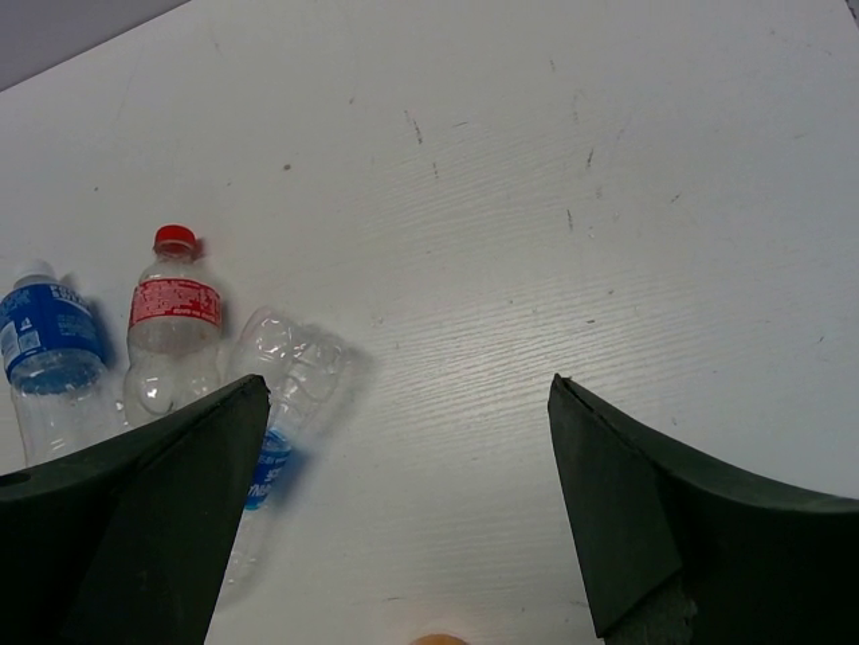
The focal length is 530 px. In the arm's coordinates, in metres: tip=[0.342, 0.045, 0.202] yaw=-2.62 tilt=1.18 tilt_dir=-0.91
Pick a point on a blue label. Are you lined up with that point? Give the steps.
Blue label: at (275, 450)
Going straight down, the gripper lands at: (519, 434)
Offset right in the image ≈ -0.149 m
Offset up in the image ≈ -0.010 m
Image right, in the arm's axes = (cos(yaw), sin(yaw)) = (cos(-2.62), sin(-2.62)) = (-0.867, -0.498)
Image up, in the arm's axes = (-sin(yaw), cos(yaw)) = (0.498, -0.867)
Move = offset right · image right + offset up · image up = -0.149 · (-0.867, -0.498) + (-0.010) · (0.498, -0.867) = (0.124, 0.083) m
New position = tip + move = (0.342, 0.045) + (0.124, 0.083) = (0.466, 0.128) m
Length of the move = √(0.124² + 0.083²) = 0.149 m
Lined up (within 0.02 m)? 0.149 ≥ 0.02, so no
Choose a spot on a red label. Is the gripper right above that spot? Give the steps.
Red label: at (168, 296)
Going straight down, the gripper lands at: (519, 434)
Offset right in the image ≈ -0.233 m
Offset up in the image ≈ 0.095 m
Image right, in the arm's axes = (cos(yaw), sin(yaw)) = (cos(-2.62), sin(-2.62)) = (-0.867, -0.498)
Image up, in the arm's axes = (-sin(yaw), cos(yaw)) = (0.498, -0.867)
Move = offset right · image right + offset up · image up = -0.233 · (-0.867, -0.498) + 0.095 · (0.498, -0.867) = (0.249, 0.034) m
New position = tip + move = (0.342, 0.045) + (0.249, 0.034) = (0.591, 0.079) m
Length of the move = √(0.249² + 0.034²) = 0.251 m
Lined up (within 0.02 m)? 0.251 ≥ 0.02, so no
